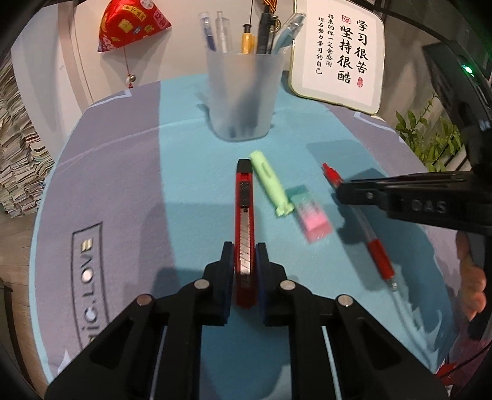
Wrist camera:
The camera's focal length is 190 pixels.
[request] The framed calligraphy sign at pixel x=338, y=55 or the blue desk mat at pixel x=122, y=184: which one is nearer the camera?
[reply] the blue desk mat
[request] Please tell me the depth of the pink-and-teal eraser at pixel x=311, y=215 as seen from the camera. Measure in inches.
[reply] 5.4 inches
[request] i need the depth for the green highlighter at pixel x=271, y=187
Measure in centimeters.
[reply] 15.0 centimeters
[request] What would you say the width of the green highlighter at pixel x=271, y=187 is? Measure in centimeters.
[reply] 1.6 centimeters
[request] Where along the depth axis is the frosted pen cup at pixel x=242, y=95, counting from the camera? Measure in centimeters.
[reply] 14.9 centimeters
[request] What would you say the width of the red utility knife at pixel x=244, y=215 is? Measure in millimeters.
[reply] 14 millimeters
